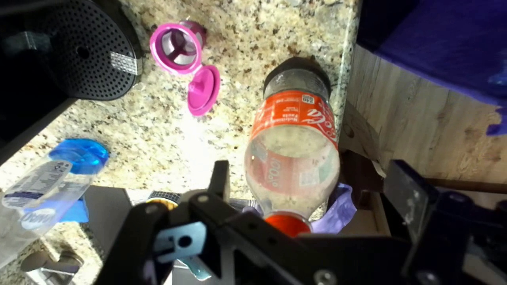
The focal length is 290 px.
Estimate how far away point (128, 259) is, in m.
0.083
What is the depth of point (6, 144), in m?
0.273
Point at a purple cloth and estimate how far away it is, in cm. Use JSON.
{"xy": [444, 42], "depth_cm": 25.6}
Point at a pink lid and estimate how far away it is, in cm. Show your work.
Location: (204, 84)
Opposite edges: (196, 116), (209, 65)
Apparent size = √((209 − 196)² + (116 − 65)²) = 53 px
True size ≈ 5.1 cm
Depth = focal length × true size ÷ apparent size = 290 × 5.1 ÷ 53 = 27.9 cm
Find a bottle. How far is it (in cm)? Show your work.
Location: (291, 153)
Opposite edges: (250, 135), (338, 158)
Apparent size = √((338 − 250)² + (158 − 135)²) = 91 px
True size ≈ 6.8 cm
Depth = focal length × true size ÷ apparent size = 290 × 6.8 ÷ 91 = 21.7 cm
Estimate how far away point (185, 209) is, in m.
0.114
